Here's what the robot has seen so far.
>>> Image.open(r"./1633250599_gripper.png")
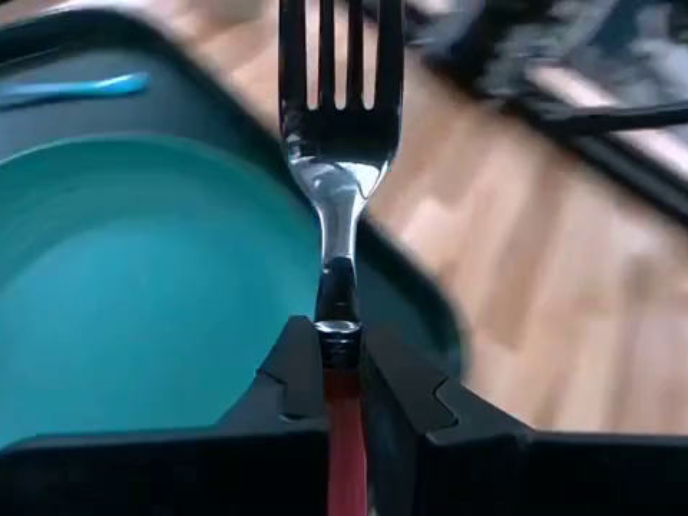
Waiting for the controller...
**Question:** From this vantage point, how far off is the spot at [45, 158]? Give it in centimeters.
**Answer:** 28.3 cm

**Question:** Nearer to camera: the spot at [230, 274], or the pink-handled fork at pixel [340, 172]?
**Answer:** the pink-handled fork at pixel [340, 172]

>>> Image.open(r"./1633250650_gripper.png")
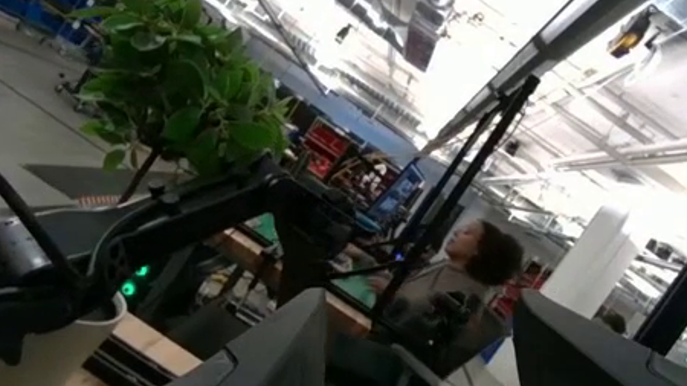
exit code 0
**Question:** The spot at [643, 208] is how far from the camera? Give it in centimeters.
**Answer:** 421.6 cm

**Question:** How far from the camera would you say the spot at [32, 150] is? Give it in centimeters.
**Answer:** 382.5 cm

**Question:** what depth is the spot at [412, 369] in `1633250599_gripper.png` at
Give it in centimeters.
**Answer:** 7.8 cm

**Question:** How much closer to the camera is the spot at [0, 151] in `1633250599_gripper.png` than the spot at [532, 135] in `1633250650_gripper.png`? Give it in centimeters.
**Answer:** 453.5 cm

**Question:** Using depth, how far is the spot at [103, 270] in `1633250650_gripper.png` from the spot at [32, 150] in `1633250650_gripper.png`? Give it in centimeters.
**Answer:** 406.9 cm

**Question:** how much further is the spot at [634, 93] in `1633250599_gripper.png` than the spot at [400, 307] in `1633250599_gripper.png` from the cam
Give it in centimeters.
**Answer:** 14.0 cm

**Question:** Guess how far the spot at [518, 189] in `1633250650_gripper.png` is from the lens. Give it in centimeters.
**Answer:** 502.4 cm

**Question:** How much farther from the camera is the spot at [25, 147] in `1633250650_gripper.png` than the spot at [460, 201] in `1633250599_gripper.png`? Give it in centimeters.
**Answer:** 332.8 cm

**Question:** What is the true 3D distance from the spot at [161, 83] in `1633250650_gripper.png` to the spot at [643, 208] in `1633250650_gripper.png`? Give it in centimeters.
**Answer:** 472.0 cm

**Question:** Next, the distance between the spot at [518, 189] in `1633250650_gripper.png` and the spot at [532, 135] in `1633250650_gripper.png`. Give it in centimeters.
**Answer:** 57.9 cm

